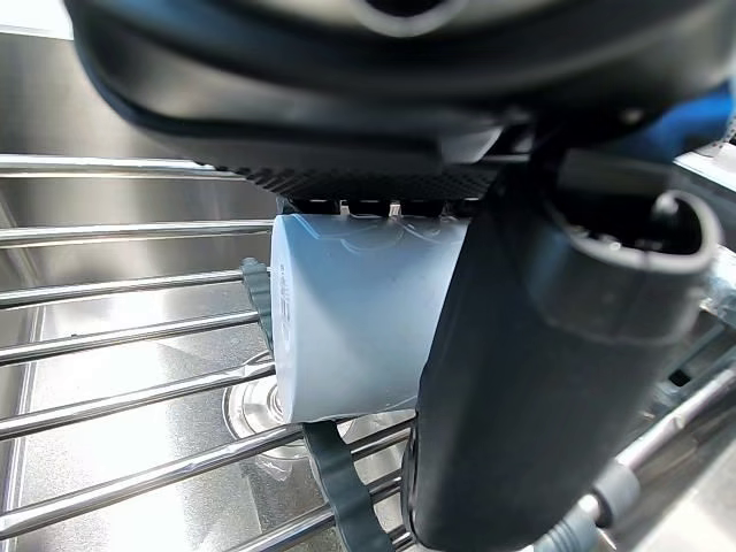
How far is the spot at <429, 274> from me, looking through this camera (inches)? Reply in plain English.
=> From where the picture was taken, the spot at <429, 274> is about 3.2 in away.
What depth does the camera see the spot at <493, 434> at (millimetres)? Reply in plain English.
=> Looking through the camera, the spot at <493, 434> is about 58 mm away.
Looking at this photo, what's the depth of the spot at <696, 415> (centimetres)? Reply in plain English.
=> The distance between the lens and the spot at <696, 415> is 15.4 cm.
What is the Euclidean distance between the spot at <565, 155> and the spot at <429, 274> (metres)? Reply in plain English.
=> The direct distance between the spot at <565, 155> and the spot at <429, 274> works out to 0.040 m.
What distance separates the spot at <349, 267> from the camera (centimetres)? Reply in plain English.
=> The camera sees the spot at <349, 267> at a depth of 8.0 cm.
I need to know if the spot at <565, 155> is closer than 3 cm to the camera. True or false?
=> false
